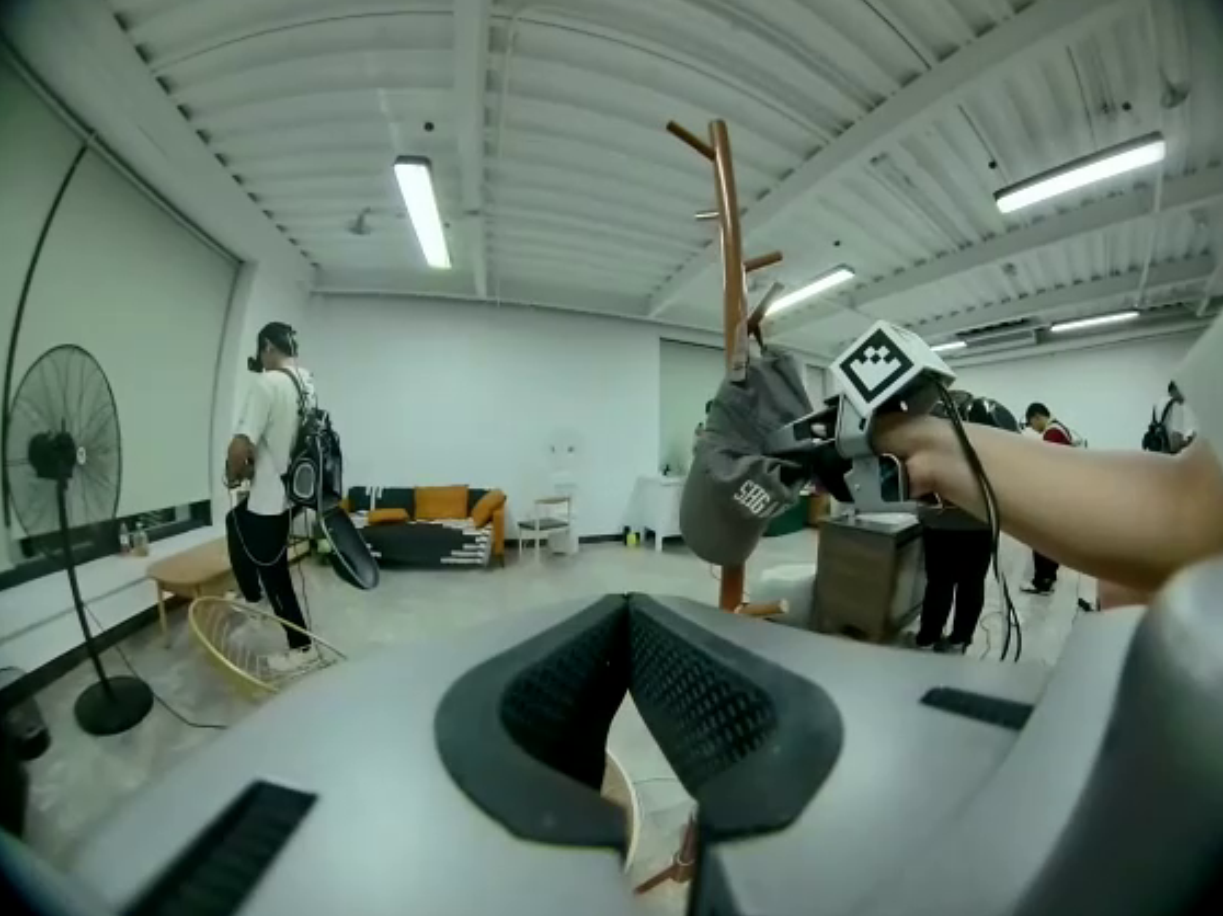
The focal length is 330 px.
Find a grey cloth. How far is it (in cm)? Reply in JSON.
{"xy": [737, 487], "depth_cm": 34.3}
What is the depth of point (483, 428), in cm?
377.4
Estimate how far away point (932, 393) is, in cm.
26.4
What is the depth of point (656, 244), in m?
2.991
